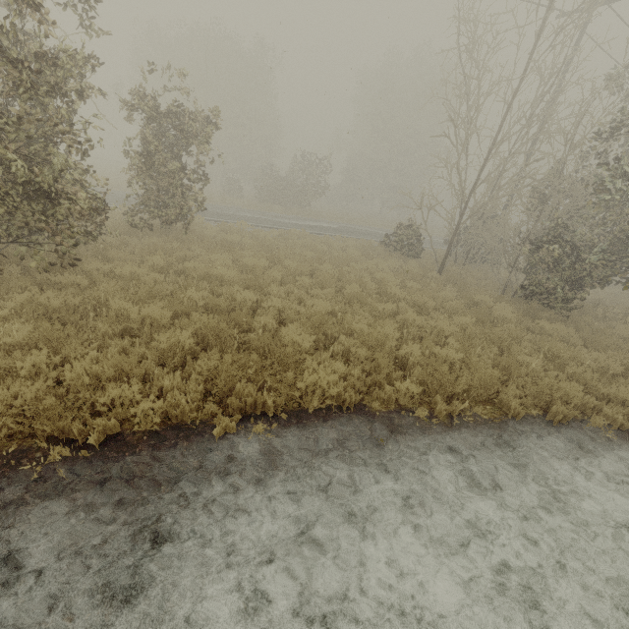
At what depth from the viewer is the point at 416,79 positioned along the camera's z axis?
3428 centimetres

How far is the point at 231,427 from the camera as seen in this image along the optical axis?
164 inches

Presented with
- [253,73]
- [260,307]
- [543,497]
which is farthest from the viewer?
[253,73]

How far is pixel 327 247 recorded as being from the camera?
52.8ft

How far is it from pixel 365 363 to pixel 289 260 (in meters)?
6.26

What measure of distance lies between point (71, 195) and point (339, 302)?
22.4 ft

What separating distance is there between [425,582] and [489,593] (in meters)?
0.68

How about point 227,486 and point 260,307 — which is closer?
point 227,486

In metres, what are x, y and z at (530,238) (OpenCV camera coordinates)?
(8.10, -2.86, 11.81)

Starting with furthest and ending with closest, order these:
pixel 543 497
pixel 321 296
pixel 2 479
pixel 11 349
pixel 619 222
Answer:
1. pixel 619 222
2. pixel 321 296
3. pixel 11 349
4. pixel 543 497
5. pixel 2 479

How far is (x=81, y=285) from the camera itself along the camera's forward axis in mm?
6566

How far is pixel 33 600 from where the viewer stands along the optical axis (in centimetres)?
252

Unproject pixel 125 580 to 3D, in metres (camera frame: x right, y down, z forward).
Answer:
(-1.64, 2.30, 2.73)

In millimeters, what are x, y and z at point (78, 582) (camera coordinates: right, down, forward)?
(-2001, 2267, 2662)

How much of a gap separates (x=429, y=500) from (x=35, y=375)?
18.7 ft

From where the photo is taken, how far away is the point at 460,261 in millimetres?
17438

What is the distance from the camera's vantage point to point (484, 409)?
18.9ft

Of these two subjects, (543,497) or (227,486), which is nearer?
(227,486)

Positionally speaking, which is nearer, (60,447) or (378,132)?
(60,447)

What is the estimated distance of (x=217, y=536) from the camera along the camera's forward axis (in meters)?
3.19

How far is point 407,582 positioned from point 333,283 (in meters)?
7.72

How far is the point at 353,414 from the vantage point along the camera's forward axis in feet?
16.6

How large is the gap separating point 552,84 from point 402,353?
43.4ft
